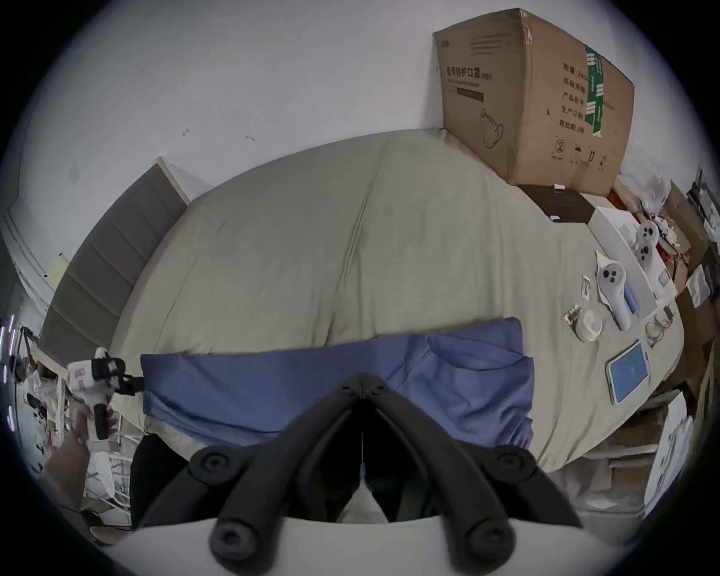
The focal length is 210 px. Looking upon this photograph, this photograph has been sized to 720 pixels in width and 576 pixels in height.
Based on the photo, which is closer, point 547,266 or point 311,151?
point 547,266

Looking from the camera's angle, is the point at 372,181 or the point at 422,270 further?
the point at 372,181

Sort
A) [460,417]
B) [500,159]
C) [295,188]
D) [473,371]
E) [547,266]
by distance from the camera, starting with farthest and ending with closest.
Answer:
[295,188], [500,159], [547,266], [473,371], [460,417]

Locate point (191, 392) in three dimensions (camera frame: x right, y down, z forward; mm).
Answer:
(-304, 188, 274)

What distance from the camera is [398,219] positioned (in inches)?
16.23

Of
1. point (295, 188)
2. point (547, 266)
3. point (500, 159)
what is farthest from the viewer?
point (295, 188)

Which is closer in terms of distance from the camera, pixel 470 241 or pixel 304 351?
pixel 304 351

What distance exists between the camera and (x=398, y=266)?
0.35 meters

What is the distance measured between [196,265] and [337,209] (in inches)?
17.23

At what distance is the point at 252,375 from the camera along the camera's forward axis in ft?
0.92

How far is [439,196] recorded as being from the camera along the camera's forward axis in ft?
1.44

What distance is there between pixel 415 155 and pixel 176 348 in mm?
848

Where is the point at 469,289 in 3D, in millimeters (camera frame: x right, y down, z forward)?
(166, 2, 296)

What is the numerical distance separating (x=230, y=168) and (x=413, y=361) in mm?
1250

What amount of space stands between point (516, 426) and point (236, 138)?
4.407ft

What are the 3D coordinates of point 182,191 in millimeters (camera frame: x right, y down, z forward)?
(-1100, -604, 928)

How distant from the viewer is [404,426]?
0.06 meters

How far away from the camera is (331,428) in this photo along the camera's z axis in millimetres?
65

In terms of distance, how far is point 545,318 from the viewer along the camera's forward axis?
24.0cm

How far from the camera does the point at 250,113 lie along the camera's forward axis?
2.240ft

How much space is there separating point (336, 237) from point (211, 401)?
38.2cm

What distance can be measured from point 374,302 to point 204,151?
48.23 inches

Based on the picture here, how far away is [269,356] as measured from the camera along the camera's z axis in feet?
0.97
